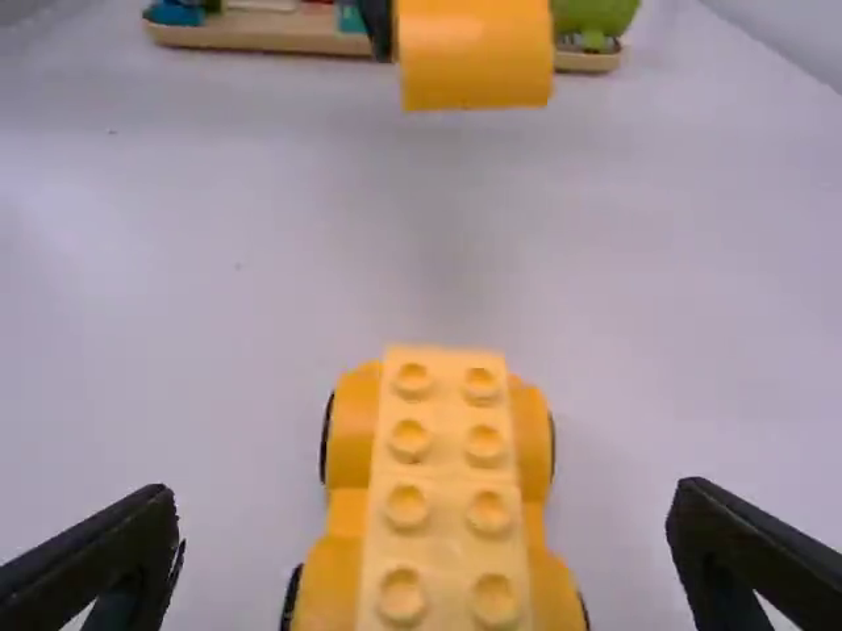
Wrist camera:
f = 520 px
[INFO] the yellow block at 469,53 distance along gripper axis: 2.0 inches
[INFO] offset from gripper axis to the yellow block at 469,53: 0.3 inches to the right; 3.0 inches up
